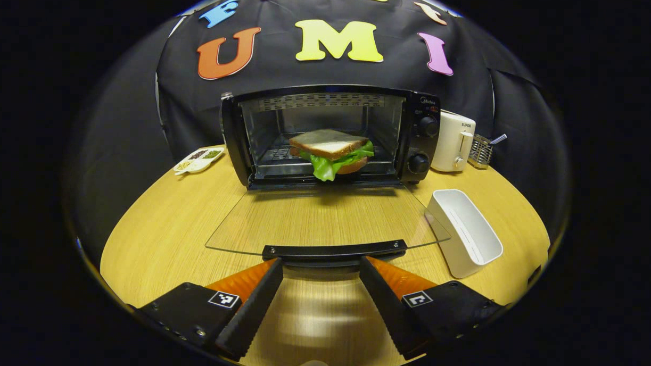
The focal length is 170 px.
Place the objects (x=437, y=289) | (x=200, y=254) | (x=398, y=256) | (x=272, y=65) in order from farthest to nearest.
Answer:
(x=272, y=65) → (x=200, y=254) → (x=398, y=256) → (x=437, y=289)

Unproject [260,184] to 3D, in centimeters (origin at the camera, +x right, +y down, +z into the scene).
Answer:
(-10.8, 0.2, 26.7)

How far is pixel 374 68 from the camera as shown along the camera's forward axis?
0.456 meters

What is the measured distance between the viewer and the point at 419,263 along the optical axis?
0.506ft

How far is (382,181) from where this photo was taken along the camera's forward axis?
0.860 feet

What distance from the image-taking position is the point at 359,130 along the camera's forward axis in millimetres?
416

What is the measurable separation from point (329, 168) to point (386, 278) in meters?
0.162

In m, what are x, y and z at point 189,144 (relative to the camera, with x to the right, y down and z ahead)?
(-0.597, -0.195, 0.550)

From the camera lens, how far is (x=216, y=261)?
0.162 meters

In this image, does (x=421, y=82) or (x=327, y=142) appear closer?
(x=327, y=142)

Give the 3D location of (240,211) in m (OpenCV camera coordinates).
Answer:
(-0.136, 0.052, 0.244)

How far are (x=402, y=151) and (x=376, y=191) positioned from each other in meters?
0.085

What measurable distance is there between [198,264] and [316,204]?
204 mm

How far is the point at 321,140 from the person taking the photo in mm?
253

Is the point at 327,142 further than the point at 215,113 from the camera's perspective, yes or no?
No

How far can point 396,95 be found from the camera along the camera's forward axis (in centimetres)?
18.8

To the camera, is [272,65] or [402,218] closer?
[402,218]

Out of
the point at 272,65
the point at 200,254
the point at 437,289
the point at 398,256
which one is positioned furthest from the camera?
the point at 272,65

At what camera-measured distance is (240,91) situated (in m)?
0.463

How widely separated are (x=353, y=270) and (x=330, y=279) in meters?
0.027

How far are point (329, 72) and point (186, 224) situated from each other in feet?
2.034

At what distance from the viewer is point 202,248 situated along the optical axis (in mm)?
176

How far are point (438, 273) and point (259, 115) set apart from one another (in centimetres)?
37.4
